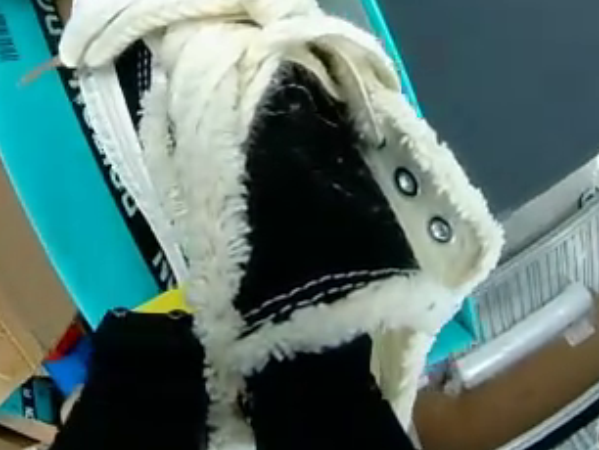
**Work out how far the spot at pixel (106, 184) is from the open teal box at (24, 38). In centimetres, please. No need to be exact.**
12 cm

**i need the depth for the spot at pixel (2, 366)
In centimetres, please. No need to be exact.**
44 cm

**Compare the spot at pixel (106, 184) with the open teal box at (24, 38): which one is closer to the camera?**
the open teal box at (24, 38)

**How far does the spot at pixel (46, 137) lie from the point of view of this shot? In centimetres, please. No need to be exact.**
23 cm

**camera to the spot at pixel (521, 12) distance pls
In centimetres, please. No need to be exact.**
31 cm

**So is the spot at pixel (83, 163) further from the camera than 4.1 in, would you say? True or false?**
true

